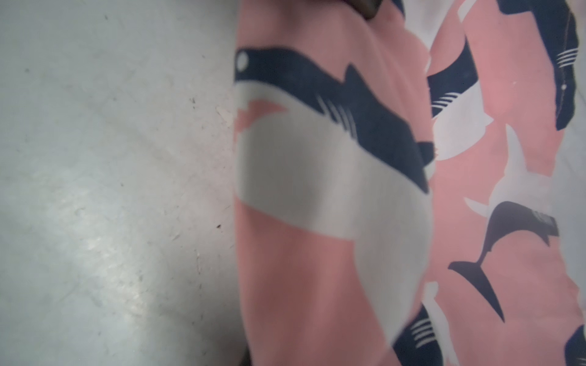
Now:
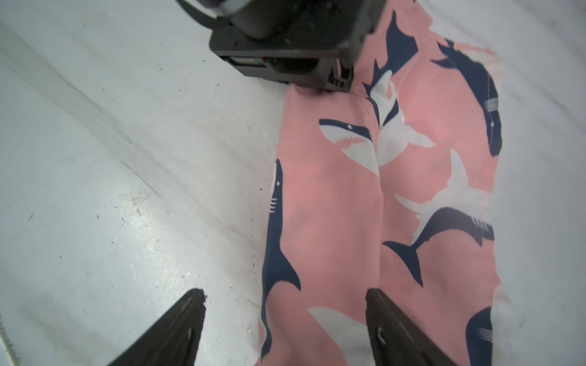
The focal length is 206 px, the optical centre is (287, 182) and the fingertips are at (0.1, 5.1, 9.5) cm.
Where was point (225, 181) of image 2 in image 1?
[139, 215]
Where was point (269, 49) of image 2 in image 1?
out of view
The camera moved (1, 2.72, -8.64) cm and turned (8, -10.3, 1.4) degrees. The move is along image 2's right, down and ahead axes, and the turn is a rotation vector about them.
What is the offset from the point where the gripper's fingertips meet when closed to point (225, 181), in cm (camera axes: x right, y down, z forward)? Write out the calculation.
In image 1: (139, 215)
Lens distortion: small
Without the rotation = (139, 215) rotated by (-8, 10.3, -1.4) degrees = (187, 243)
Disparity in y = 243 - 181 = 62 px
Pixels from centre = 243 - 182 = 61 px
Depth = (focal length × move down - pixels from centre × move ahead) / disparity = (206 × 2.72 - 61 × (-8.64)) / 62 = (560.32 - (-527.04)) / 62 = 1087.36 / 62 = 17.5 cm
Right of the camera = (x - centre x) × depth / focal length = (225 - 287) × 17.5 / 206 = -5.3 cm
Down from the camera = (y - centre y) × depth / focal length = (181 - 182) × 17.5 / 206 = -0.1 cm
Offset = (right, down, depth) - fingertips = (-5.3, -0.1, 17.5) - (0.1, 5.1, 9.5) = (-5.4, -5.2, 8.0) cm
Between the fingers? no
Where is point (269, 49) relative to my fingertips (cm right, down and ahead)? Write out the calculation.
In image 1: out of view, so can't triangulate
Depth ≈ 10.3 cm
Right of the camera ≈ -0.9 cm
Down from the camera ≈ -6.3 cm
Offset = (right, down, depth) - fingertips = (-0.9, -6.3, 10.3) - (0.1, 5.1, 9.5) = (-1.0, -11.4, 0.8) cm
Between the fingers? no
